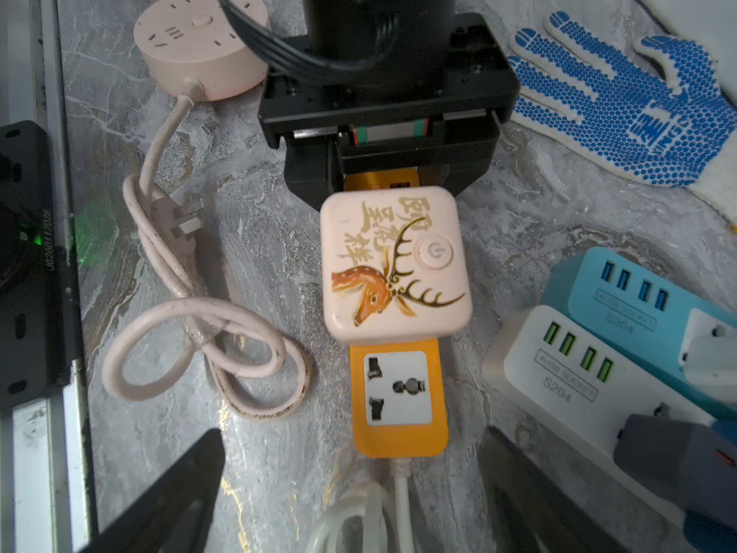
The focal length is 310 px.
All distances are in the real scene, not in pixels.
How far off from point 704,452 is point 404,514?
13.9 cm

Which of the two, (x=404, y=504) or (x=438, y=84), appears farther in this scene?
(x=404, y=504)

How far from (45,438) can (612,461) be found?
319mm

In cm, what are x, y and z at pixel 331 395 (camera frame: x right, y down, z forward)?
(-2.3, 6.8, 19.2)

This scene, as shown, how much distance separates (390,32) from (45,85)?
0.321 m

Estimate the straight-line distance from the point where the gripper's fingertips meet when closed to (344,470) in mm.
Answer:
104

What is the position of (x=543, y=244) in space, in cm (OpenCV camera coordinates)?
(12.4, -2.1, 22.6)

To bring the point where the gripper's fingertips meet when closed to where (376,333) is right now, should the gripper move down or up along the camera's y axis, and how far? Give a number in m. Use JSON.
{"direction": "up", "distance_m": 0.029}

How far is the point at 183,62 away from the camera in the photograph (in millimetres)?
208

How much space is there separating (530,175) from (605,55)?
13.1 centimetres

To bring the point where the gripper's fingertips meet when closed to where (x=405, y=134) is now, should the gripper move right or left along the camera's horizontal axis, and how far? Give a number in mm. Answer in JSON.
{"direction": "right", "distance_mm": 18}

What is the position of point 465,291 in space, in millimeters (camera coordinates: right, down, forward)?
(37, 5, 120)

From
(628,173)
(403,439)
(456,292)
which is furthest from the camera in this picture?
(628,173)

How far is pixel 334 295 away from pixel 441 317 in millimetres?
41

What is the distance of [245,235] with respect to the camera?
0.214 m

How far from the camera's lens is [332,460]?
0.183 meters

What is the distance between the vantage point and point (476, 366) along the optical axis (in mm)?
202

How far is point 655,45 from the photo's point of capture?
266 mm

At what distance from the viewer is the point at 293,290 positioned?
0.206m

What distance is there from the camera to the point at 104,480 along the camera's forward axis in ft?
0.577

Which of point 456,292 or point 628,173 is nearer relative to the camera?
point 456,292

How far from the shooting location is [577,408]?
17.0cm

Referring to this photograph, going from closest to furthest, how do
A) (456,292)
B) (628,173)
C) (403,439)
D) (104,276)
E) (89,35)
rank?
(456,292), (403,439), (104,276), (628,173), (89,35)

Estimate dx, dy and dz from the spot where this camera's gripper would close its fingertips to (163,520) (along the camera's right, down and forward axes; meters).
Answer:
(-0.041, 0.000, -0.030)

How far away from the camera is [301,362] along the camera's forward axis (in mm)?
187

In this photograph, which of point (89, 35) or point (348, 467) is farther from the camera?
point (89, 35)

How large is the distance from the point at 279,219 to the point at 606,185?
0.813ft
